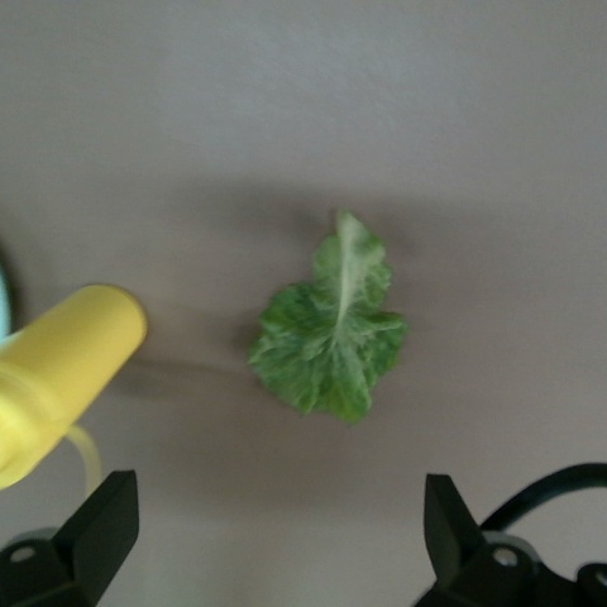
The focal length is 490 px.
The scene depth at the leaf at (324, 347) is 38.4 cm.
To fit around the leaf at (324, 347), the fingers should spread 14.0 cm.
